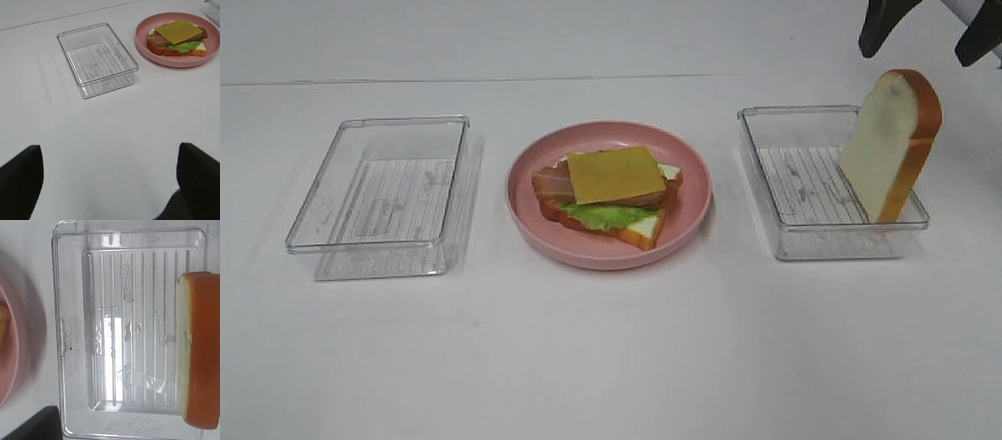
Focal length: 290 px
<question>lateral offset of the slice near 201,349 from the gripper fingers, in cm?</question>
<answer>right 3</answer>
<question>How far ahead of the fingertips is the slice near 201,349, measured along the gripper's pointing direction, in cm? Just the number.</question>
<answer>4</answer>
